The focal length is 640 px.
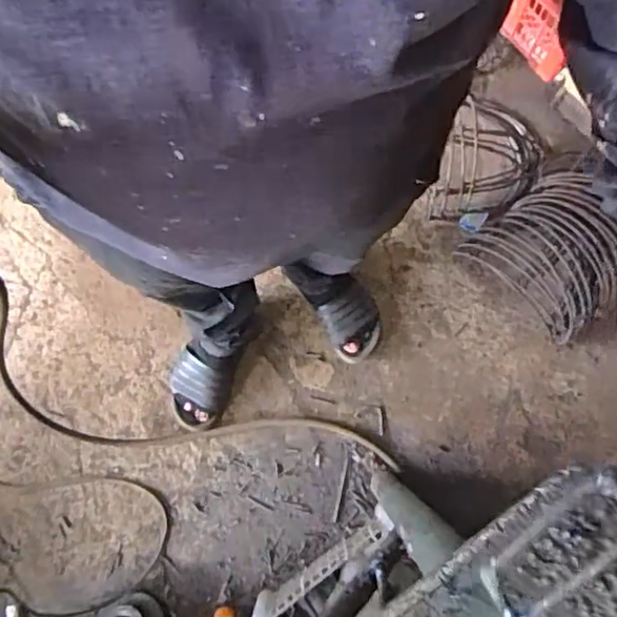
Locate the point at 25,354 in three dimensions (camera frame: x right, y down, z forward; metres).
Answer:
(-0.533, 0.088, 1.211)

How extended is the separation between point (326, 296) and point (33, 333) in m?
0.564

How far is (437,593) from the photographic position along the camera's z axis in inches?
11.45

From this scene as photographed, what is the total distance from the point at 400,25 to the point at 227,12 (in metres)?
0.059

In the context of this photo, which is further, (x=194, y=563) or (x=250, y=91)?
(x=194, y=563)

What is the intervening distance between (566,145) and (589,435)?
0.571 meters

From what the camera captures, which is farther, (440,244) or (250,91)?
(440,244)

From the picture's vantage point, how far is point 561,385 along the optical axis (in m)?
1.204

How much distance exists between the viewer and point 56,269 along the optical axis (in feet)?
4.107

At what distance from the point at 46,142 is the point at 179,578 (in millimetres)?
1032

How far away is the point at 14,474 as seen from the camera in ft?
3.898

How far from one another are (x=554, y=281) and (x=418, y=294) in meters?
0.249

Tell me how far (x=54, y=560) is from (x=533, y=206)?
3.559 feet

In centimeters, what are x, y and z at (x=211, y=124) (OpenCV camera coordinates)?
(-3.6, -6.9, 24.2)

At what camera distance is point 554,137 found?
127.9cm

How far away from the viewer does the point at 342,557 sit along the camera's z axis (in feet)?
3.282

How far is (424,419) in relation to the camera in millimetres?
1193

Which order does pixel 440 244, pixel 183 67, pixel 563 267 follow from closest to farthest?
pixel 183 67 → pixel 563 267 → pixel 440 244

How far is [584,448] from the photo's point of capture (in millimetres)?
1198

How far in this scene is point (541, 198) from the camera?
1136 millimetres

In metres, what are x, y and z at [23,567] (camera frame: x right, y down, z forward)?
(-0.524, 0.476, 1.169)

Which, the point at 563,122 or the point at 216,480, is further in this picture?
the point at 563,122

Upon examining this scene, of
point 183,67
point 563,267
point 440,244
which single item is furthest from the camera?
point 440,244
